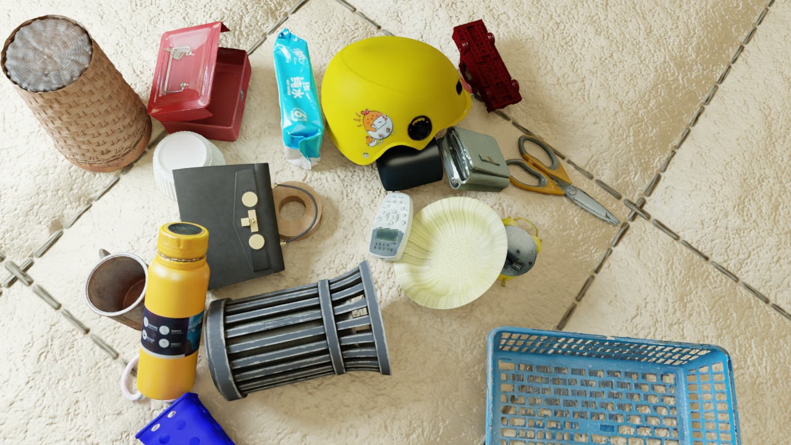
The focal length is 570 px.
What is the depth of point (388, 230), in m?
0.895
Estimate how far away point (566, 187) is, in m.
0.968
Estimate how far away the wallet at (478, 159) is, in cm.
92.3
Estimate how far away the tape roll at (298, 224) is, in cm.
90.9
